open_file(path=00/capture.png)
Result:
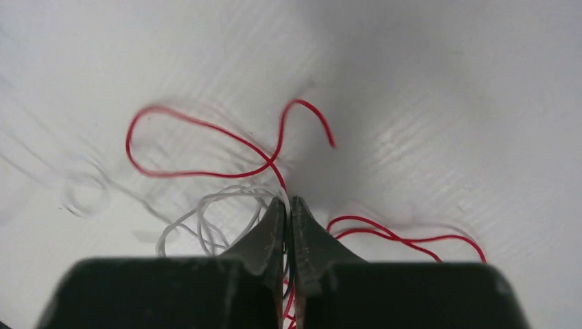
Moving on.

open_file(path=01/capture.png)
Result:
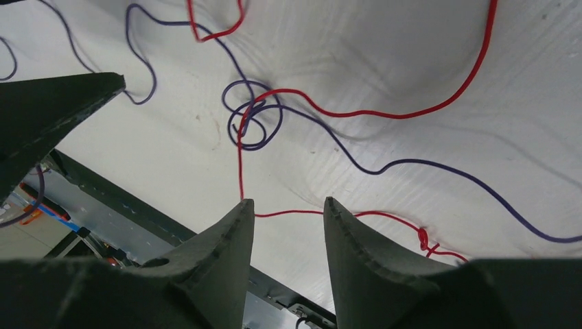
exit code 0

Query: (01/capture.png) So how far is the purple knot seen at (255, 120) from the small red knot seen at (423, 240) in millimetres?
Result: 133mm
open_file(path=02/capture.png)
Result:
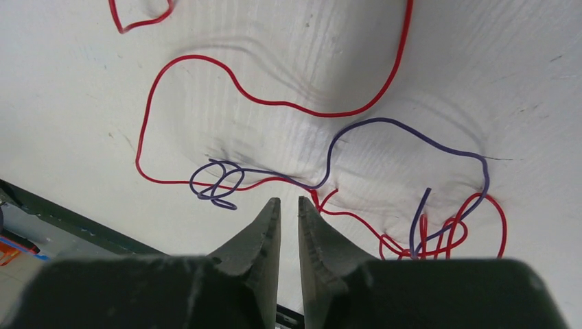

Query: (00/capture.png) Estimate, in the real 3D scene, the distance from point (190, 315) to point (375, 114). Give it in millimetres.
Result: 113mm
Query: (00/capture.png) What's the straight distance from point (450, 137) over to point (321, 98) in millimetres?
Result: 57mm
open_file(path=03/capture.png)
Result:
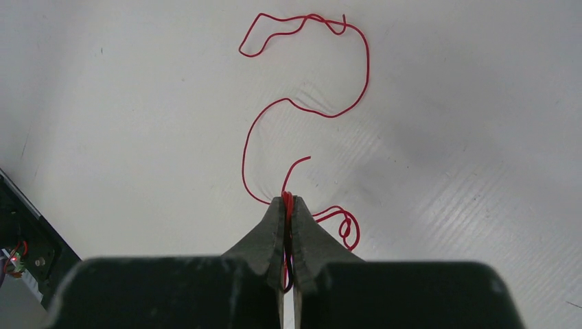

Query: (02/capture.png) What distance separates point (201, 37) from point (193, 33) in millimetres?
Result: 4mm
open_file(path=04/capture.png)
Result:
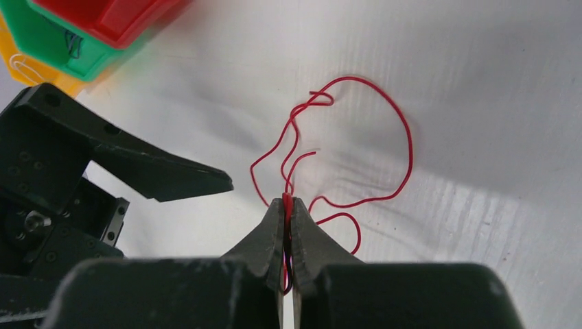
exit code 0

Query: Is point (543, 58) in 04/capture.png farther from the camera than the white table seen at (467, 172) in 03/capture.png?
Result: no
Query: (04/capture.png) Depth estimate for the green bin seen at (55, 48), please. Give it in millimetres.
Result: 321mm
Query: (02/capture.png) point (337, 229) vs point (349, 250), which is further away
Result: point (337, 229)
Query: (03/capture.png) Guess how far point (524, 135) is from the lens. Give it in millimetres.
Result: 212mm
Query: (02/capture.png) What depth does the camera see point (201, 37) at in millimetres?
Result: 134mm
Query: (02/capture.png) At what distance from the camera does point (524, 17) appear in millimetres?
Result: 89mm
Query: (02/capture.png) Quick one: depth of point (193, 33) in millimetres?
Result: 133mm
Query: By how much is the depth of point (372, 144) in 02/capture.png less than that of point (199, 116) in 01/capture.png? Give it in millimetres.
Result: 61mm
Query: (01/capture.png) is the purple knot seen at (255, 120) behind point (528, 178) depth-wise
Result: yes
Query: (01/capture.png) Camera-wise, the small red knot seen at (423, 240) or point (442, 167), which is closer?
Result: point (442, 167)
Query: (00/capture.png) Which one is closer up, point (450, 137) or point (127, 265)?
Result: point (127, 265)
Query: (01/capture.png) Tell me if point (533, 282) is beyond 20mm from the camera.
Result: yes
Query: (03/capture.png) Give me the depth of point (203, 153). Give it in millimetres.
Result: 319mm
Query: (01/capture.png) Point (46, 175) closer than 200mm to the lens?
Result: no
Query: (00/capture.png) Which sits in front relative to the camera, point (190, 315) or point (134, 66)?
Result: point (190, 315)
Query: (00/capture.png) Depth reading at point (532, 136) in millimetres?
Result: 118mm
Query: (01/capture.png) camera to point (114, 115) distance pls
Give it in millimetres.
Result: 261mm
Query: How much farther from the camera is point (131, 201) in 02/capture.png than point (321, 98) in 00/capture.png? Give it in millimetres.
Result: 180mm
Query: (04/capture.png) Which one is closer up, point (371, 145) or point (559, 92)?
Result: point (559, 92)
